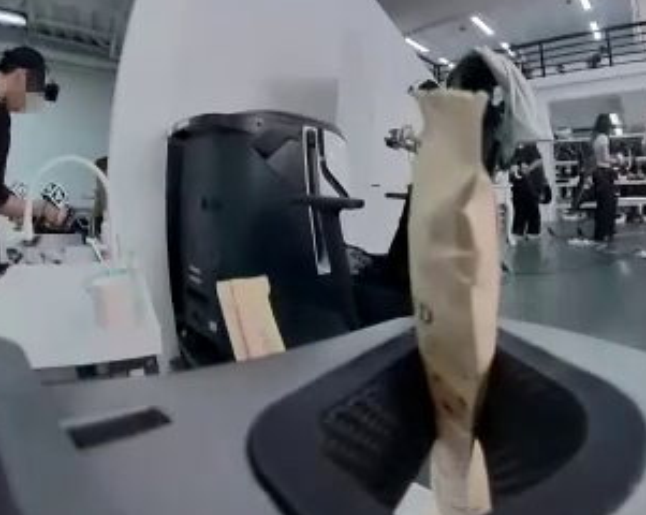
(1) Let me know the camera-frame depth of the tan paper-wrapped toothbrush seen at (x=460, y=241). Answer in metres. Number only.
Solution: 0.07
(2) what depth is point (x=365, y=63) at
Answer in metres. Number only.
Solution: 2.00
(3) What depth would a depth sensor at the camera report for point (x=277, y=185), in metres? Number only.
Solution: 1.24
